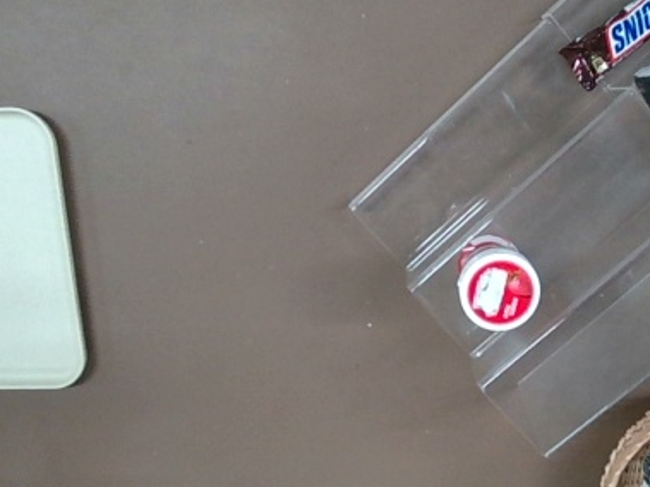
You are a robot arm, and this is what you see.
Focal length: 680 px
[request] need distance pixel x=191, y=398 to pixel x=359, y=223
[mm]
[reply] 233
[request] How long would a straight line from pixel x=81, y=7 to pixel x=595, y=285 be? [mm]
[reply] 490
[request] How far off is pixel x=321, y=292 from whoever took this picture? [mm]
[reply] 617
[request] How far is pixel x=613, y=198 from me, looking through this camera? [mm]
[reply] 565
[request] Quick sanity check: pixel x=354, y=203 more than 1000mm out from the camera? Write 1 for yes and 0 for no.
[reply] 0
